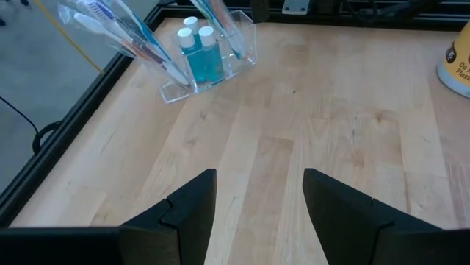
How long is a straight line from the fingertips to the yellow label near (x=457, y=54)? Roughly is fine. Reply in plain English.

The yellow label near (x=457, y=54) is located 396 mm from the end effector's fingertips.

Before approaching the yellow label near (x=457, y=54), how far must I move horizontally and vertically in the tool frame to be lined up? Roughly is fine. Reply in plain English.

The sideways and vertical offset from the gripper's axis to the yellow label near (x=457, y=54) is 300 mm right and 48 mm up.

